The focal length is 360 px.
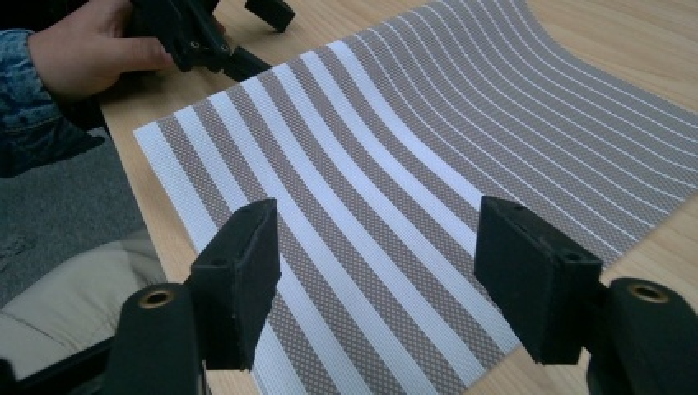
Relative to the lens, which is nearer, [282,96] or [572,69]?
[282,96]

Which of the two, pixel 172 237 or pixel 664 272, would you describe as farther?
pixel 172 237

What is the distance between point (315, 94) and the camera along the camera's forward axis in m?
0.24

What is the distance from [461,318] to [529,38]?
23.2cm

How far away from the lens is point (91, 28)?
0.25 meters

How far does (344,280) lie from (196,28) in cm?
18.9

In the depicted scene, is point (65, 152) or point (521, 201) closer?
point (521, 201)

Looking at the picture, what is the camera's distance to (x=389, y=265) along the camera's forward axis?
18.5cm

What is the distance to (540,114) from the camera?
240mm

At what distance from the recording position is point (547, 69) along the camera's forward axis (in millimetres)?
266

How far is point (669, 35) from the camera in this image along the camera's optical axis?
28.3 cm

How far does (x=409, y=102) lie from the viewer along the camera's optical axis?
24.8cm

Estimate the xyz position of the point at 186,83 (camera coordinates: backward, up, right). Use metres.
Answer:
(-0.303, 0.097, -0.137)

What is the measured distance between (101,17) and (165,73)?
6.5 centimetres

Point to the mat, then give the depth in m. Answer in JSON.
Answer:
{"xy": [395, 140], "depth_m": 0.233}

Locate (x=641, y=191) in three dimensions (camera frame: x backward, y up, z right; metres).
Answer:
(-0.199, 0.003, 0.164)

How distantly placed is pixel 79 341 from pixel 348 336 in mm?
197

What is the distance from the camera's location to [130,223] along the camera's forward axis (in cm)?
108.2
